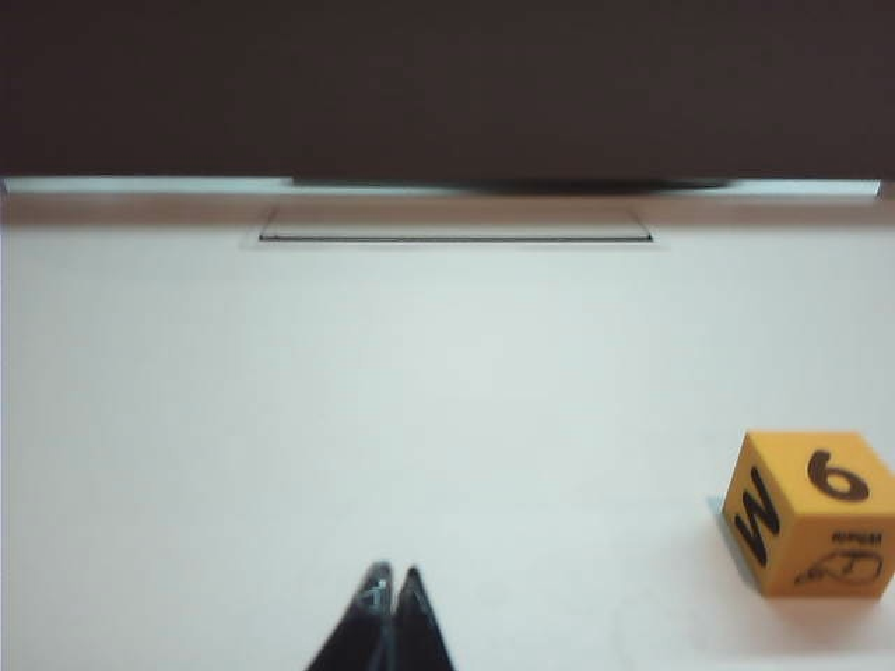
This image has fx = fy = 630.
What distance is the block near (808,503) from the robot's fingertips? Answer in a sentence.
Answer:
The separation between the fingertips and the block near (808,503) measures 0.215 m.
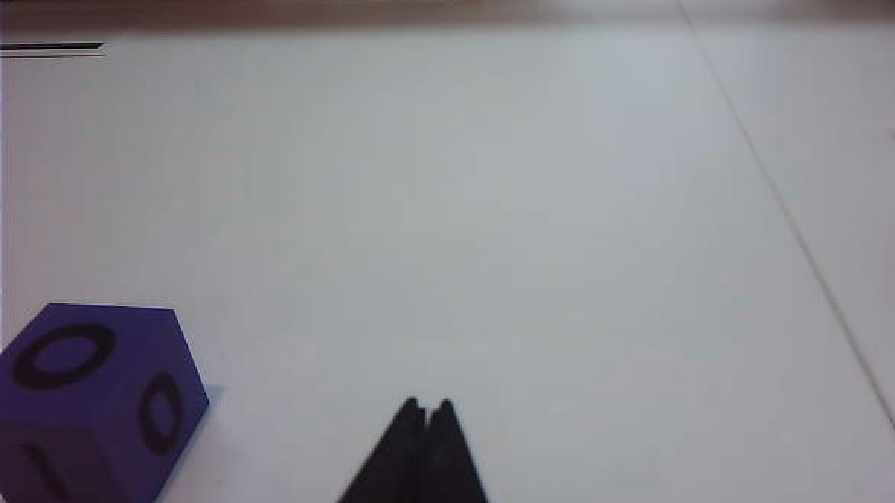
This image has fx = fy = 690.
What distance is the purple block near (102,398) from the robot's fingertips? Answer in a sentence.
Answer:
The separation between the fingertips and the purple block near (102,398) measures 0.176 m.
